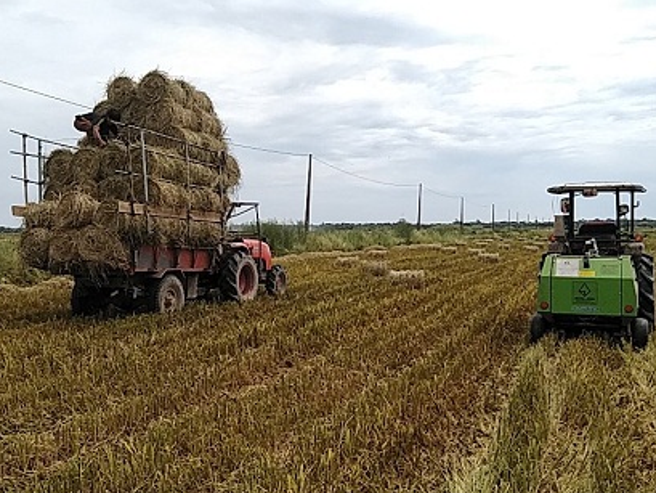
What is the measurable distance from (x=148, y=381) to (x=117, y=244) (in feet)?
11.5

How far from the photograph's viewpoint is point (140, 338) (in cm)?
855

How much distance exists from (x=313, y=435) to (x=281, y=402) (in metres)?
0.97

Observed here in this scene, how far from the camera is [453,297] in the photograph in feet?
43.9

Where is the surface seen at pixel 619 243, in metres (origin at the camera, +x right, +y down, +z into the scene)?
(4.23, -0.05, 10.23)

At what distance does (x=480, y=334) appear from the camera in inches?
372

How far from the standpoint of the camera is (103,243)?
949cm

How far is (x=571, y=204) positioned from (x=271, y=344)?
17.0 feet

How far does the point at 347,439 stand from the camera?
15.9 feet

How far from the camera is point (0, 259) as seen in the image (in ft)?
51.1

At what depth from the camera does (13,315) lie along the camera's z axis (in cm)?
1070

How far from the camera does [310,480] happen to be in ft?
13.5

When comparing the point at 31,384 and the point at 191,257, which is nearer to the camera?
the point at 31,384

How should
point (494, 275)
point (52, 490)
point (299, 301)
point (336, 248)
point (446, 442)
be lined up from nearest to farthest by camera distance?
point (52, 490), point (446, 442), point (299, 301), point (494, 275), point (336, 248)

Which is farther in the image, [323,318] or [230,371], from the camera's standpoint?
[323,318]

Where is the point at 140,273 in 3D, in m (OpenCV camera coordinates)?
(-2.92, 0.42, 10.47)

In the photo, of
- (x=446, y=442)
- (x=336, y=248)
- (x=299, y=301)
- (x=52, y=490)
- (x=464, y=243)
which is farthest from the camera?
(x=464, y=243)

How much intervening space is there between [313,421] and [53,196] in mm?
7096

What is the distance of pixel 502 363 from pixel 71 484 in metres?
5.08

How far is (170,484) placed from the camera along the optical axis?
13.4ft

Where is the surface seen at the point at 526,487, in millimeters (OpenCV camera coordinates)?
(1162, 1411, 4149)

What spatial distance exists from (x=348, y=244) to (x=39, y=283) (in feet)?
68.3

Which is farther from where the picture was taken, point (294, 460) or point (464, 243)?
point (464, 243)
